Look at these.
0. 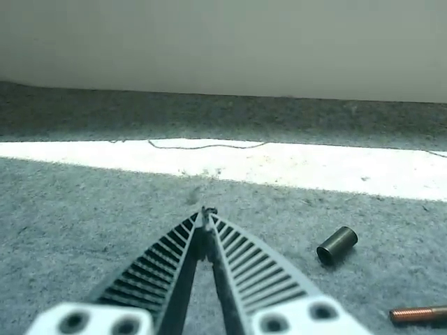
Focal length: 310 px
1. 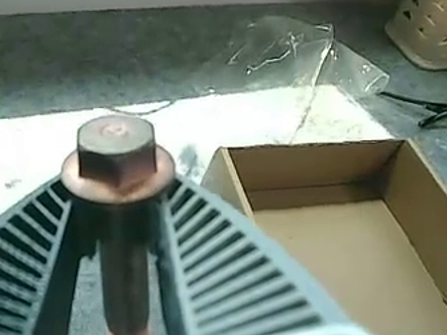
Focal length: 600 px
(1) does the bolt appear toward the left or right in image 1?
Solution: left
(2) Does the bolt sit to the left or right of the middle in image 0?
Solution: right
